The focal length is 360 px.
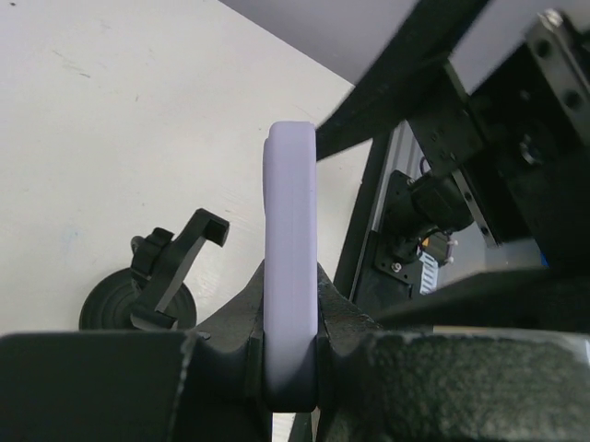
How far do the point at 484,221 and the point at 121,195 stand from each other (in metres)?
0.388

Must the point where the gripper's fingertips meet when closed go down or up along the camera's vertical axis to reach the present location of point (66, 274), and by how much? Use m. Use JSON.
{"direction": "down", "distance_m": 0.032}

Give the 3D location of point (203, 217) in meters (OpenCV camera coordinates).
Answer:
(-0.058, -0.006, 0.223)

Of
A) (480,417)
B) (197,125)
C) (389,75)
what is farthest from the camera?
(197,125)

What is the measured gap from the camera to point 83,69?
0.474 m

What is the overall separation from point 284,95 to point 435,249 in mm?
357

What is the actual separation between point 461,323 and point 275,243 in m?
0.107

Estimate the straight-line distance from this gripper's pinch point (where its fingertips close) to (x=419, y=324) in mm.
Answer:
65

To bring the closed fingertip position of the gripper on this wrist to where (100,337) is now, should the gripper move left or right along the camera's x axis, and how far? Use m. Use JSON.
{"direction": "left", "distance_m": 0.017}

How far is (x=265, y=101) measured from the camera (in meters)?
0.580

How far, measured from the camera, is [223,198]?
478 millimetres

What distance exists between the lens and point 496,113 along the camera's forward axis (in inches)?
6.32

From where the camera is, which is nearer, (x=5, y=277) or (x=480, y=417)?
(x=480, y=417)

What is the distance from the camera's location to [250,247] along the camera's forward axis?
1.523ft

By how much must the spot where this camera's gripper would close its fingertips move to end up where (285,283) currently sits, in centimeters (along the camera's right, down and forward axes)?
(-0.1, -0.4, -6.4)

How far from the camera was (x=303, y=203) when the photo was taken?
90mm

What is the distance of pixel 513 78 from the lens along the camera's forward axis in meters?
0.149

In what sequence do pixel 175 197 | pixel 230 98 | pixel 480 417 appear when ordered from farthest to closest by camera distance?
1. pixel 230 98
2. pixel 175 197
3. pixel 480 417

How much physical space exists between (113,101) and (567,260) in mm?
512

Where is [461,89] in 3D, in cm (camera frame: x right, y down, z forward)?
(7.5, -6.3, 16.5)

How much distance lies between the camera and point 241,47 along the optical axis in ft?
2.010

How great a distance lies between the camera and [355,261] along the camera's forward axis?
52.3 cm

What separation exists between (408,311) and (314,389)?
0.097 meters

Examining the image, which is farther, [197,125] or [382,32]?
[382,32]

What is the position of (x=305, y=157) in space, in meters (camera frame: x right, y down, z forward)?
(0.002, -0.018, 0.093)

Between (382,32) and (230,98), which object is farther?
(382,32)

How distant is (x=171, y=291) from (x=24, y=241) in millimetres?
262
